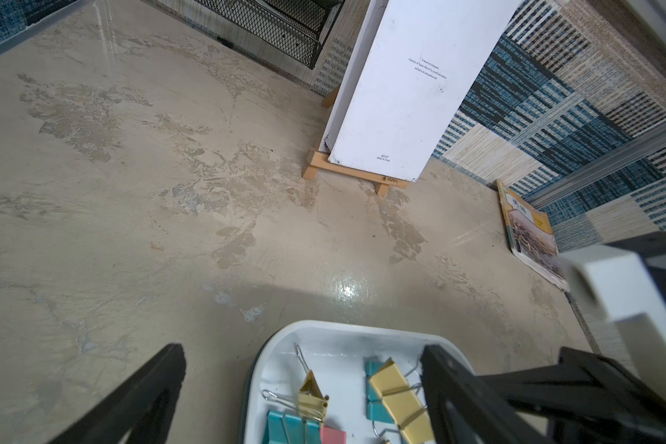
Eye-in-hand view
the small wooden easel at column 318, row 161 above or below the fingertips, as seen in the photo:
above
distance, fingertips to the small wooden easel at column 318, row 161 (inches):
11.5
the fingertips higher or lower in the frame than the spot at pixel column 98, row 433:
higher
